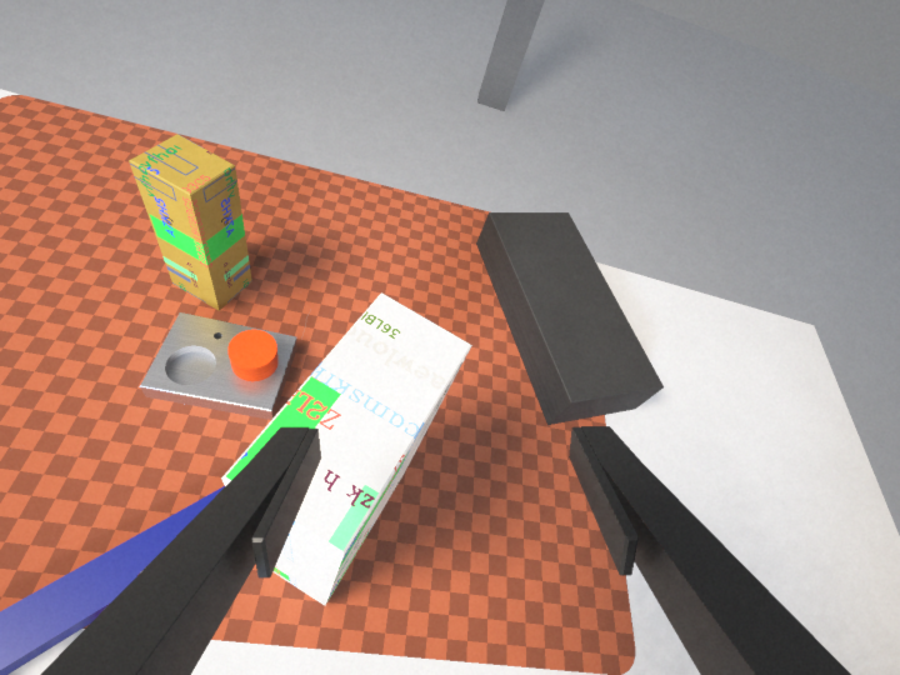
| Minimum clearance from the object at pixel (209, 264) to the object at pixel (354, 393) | 153 millimeters |
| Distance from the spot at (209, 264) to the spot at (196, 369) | 76 millimeters |
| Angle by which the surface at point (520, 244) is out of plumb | 90 deg |
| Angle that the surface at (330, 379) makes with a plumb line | 90 deg |
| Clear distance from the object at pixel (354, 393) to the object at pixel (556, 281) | 130 millimeters |
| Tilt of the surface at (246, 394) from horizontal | 0 deg |
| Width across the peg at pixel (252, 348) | 32 millimeters |
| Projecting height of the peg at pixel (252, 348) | 19 millimeters |
